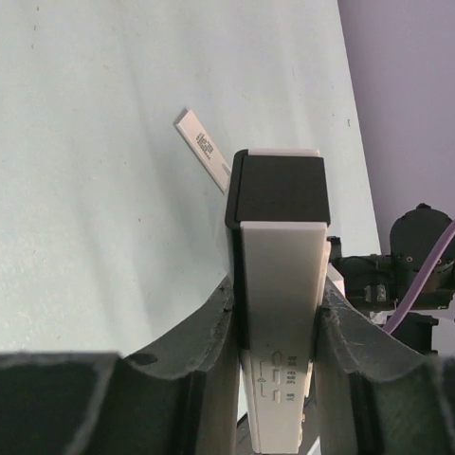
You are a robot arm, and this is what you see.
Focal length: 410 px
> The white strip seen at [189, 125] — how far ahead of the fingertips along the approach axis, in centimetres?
roughly 26.4 cm
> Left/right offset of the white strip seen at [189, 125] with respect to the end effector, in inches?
3.8 in left
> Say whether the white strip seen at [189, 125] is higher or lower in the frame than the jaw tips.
higher
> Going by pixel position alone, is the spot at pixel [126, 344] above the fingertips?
no
